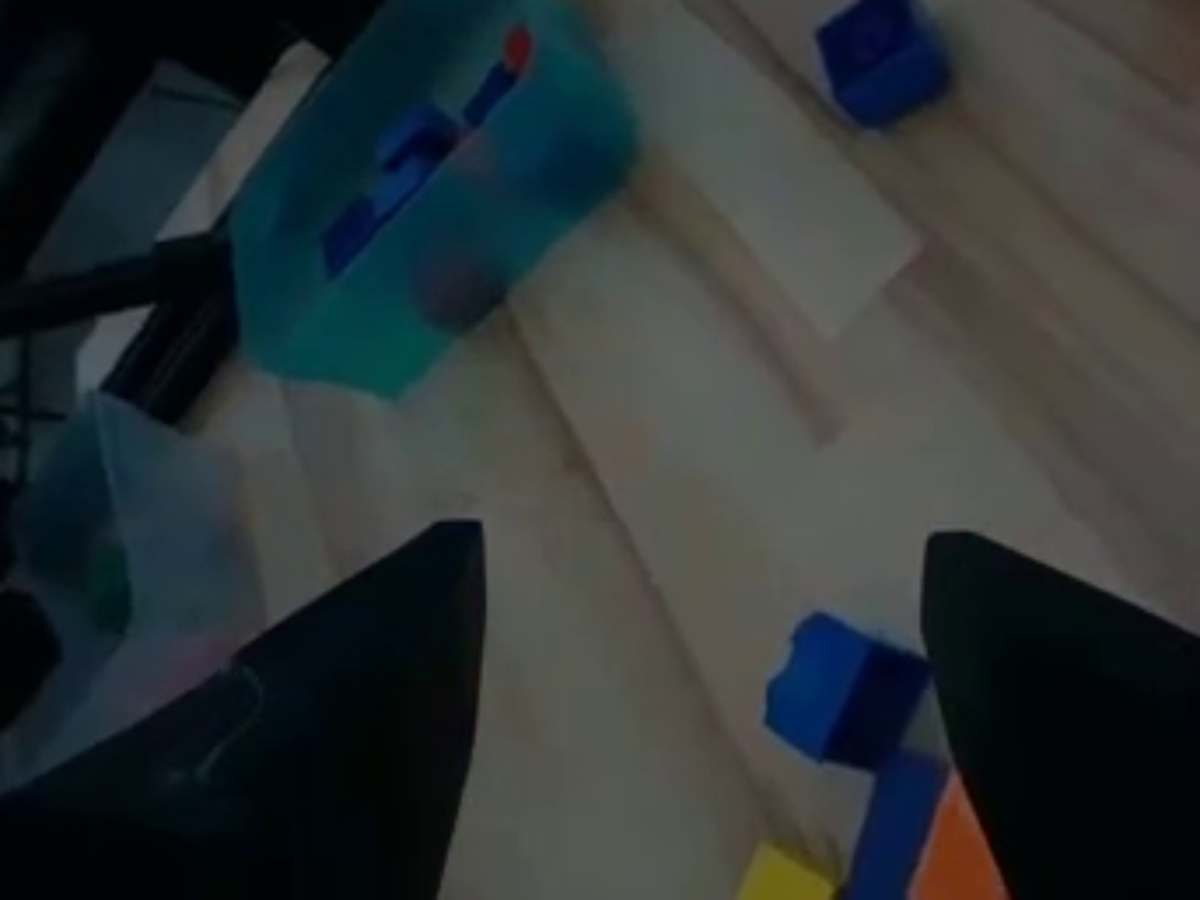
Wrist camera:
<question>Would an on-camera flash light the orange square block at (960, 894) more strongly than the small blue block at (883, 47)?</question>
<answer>yes</answer>
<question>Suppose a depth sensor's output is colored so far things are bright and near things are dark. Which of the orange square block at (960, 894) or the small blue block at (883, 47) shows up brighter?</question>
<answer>the small blue block</answer>
